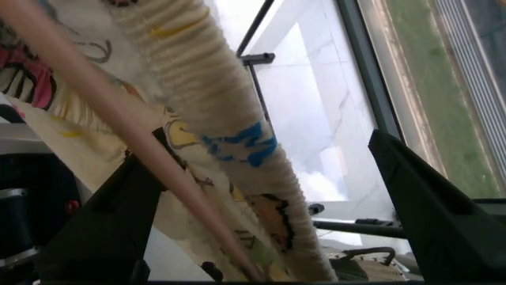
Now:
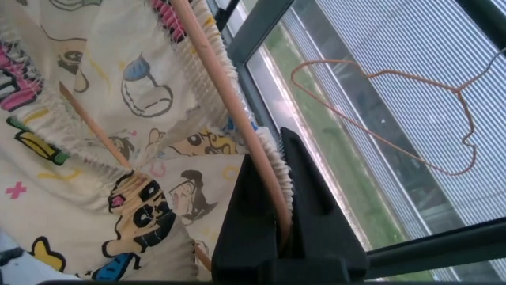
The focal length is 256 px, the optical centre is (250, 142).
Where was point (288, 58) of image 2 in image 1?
out of view
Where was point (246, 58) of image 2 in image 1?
out of view
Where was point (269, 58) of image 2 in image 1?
out of view
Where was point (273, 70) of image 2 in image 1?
out of view
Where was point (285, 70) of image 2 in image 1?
out of view
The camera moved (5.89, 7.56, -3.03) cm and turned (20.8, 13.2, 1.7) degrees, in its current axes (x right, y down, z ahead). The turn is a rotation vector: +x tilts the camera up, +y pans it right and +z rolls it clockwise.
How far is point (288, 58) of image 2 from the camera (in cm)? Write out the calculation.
Same point in image 1: out of view, so can't triangulate
Depth ~ 138.6 cm
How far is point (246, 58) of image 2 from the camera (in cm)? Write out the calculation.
Same point in image 1: out of view, so can't triangulate
Depth ~ 150.7 cm
